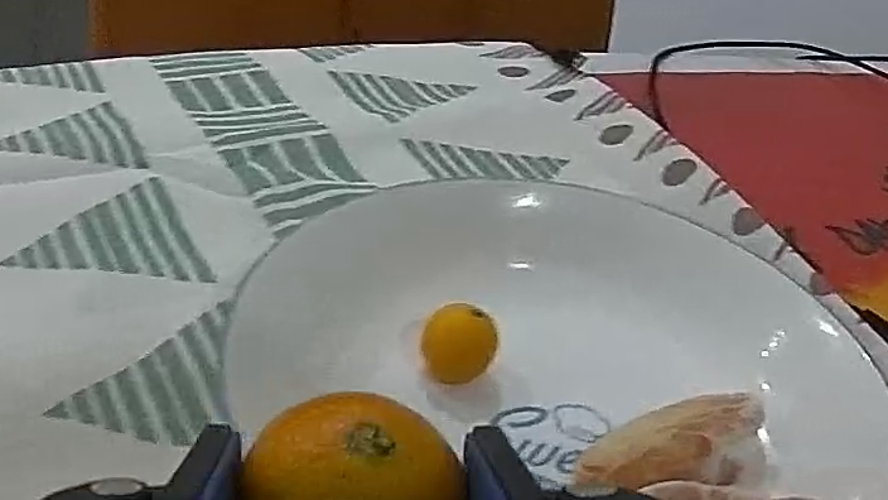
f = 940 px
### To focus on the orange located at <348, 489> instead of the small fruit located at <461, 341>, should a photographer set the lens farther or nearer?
nearer

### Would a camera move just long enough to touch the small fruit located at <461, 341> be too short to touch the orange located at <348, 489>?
no

